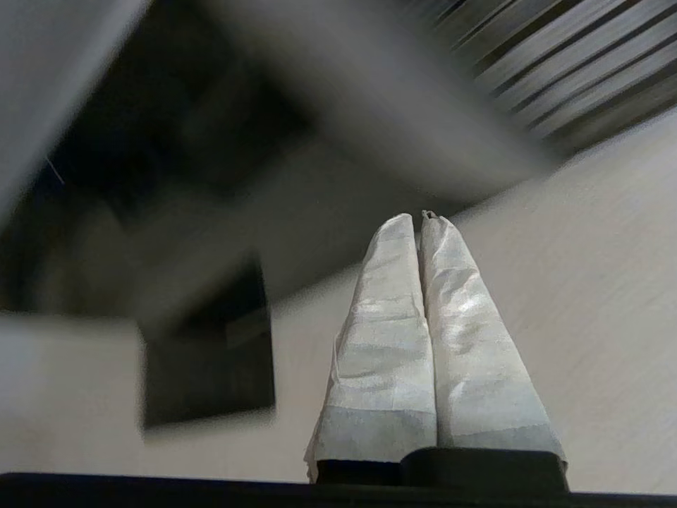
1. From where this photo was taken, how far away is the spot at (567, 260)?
around 26.8 centimetres
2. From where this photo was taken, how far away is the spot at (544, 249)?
around 27.9 centimetres
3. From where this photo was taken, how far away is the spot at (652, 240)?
around 23.5 centimetres
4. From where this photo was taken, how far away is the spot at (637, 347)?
around 23.6 centimetres
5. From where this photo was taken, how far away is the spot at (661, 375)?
around 22.6 centimetres
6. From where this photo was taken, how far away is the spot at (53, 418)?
around 101.7 centimetres
